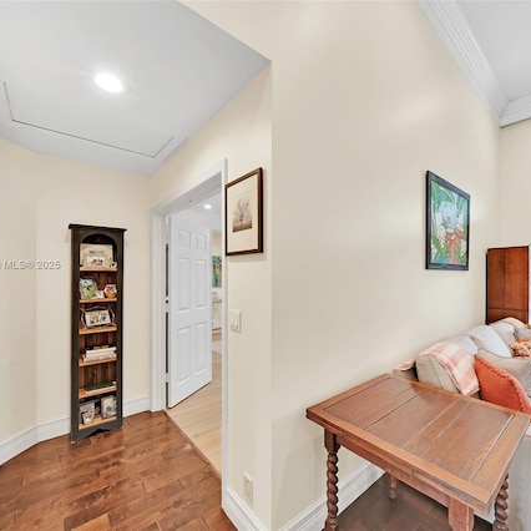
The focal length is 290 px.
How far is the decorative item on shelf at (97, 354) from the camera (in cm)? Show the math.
Opposite edges: (83, 355), (116, 353)
True span ≈ 29.4 cm
Apparent span = √((116 − 83)² + (355 − 353)²) = 33 px
Depth = focal length × true span ÷ apparent span = 290 × 29.4 ÷ 33 = 258.4 cm
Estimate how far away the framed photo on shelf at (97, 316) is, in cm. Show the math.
Opposite edges: (80, 319), (114, 315)
True span ≈ 30.1 cm
Apparent span = √((114 − 80)² + (319 − 315)²) = 34 px
Depth = focal length × true span ÷ apparent span = 290 × 30.1 ÷ 34 = 256.7 cm
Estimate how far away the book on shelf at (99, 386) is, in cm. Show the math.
Opposite edges: (83, 389), (116, 382)
True span ≈ 29.5 cm
Apparent span = √((116 − 83)² + (389 − 382)²) = 34 px
Depth = focal length × true span ÷ apparent span = 290 × 29.5 ÷ 34 = 251.6 cm
